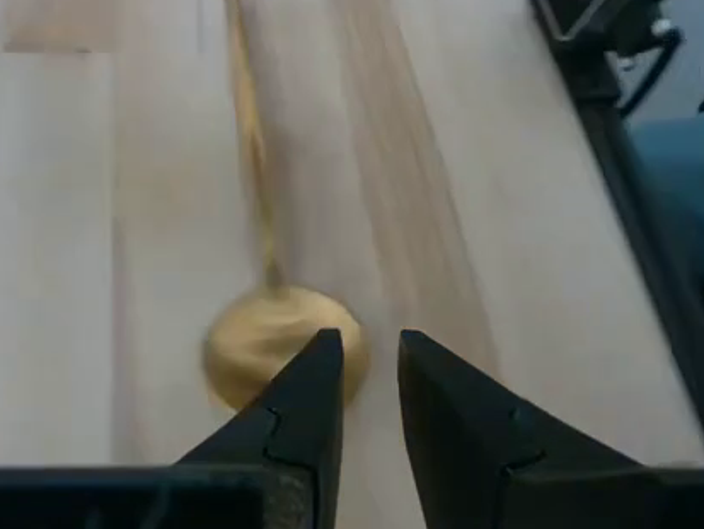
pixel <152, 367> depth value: 6.8 inches
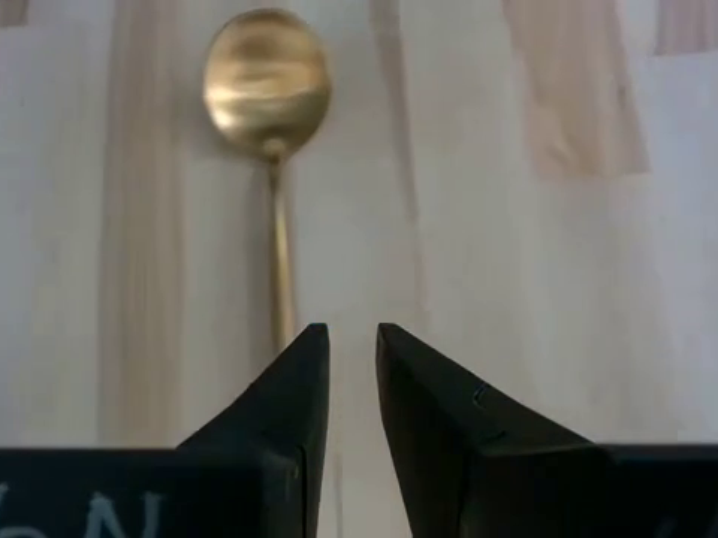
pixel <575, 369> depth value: 6.8 inches
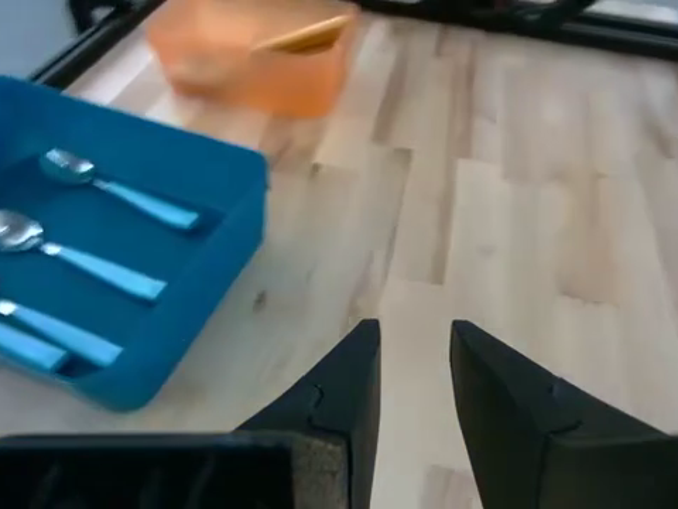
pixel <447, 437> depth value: 10.6 inches
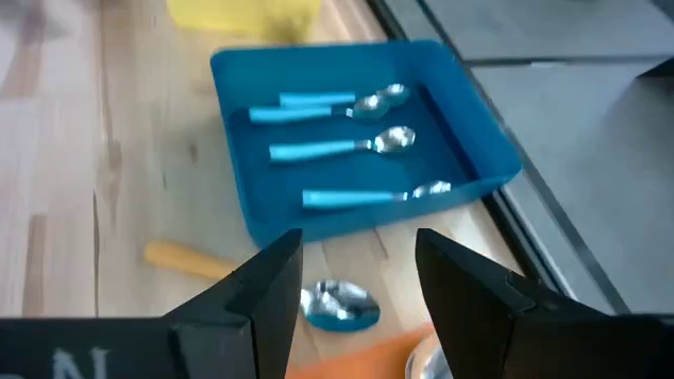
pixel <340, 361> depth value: 10.4 inches
